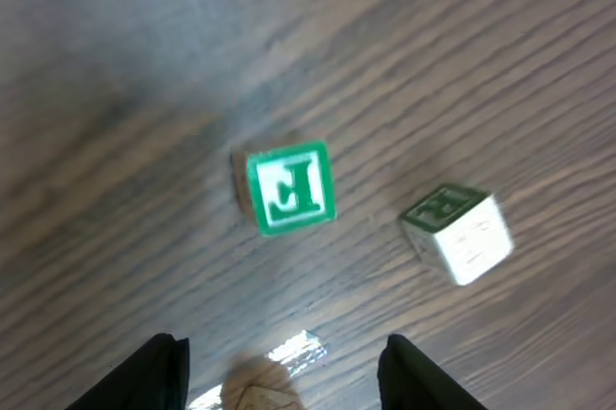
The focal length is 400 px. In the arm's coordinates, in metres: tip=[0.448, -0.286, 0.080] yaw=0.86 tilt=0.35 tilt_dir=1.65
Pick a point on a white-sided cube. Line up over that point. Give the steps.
White-sided cube: at (456, 230)
Where the gripper would land: (221, 253)
Offset right in the picture ≈ 0.094 m
Offset up in the picture ≈ 0.014 m
Picture right, in the arm's axes = (cos(yaw), sin(yaw)) = (cos(0.86), sin(0.86)) = (0.652, 0.758)
Picture up, in the arm's axes = (-sin(yaw), cos(yaw)) = (-0.758, 0.652)
Move = offset right · picture right + offset up · picture up = 0.094 · (0.652, 0.758) + 0.014 · (-0.758, 0.652) = (0.051, 0.080) m
New position = tip + move = (0.448, -0.286) + (0.051, 0.080) = (0.499, -0.206) m
Distance to move = √(0.051² + 0.080²) = 0.095 m
Lined up already (within 0.02 m)? 0.095 ≥ 0.02, so no
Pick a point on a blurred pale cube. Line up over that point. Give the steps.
Blurred pale cube: at (263, 404)
Where the gripper would land: (221, 253)
Offset right in the picture ≈ 0.017 m
Offset up in the picture ≈ -0.071 m
Picture right, in the arm's axes = (cos(yaw), sin(yaw)) = (cos(0.86), sin(0.86)) = (0.652, 0.758)
Picture up, in the arm's axes = (-sin(yaw), cos(yaw)) = (-0.758, 0.652)
Move = offset right · picture right + offset up · picture up = 0.017 · (0.652, 0.758) + (-0.071) · (-0.758, 0.652) = (0.065, -0.033) m
New position = tip + move = (0.448, -0.286) + (0.065, -0.033) = (0.513, -0.319) m
Distance to move = √(0.065² + (-0.033)²) = 0.073 m
Lined up already (within 0.02 m)? 0.073 ≥ 0.02, so no
